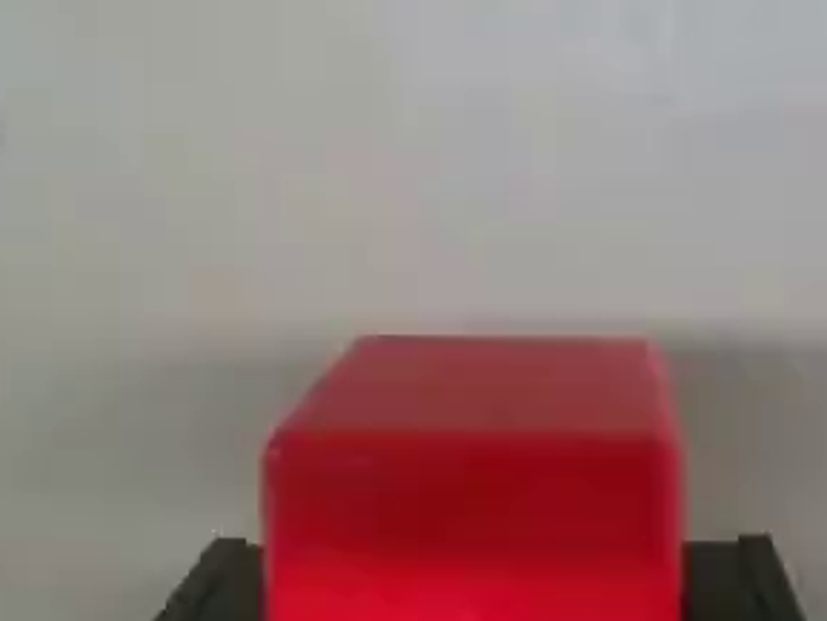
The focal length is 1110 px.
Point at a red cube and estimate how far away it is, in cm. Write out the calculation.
Position in the image: (470, 493)
Endpoints: (270, 579), (679, 579)
Size in pixels = 679 - 270 = 409 px
Actual size ≈ 4.3 cm
Distance from the camera = focal length * actual size / size in pixels = 1110 * 4.3 / 409 = 11.7 cm
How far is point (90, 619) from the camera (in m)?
0.23
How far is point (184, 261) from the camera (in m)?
0.22
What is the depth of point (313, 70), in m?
0.22
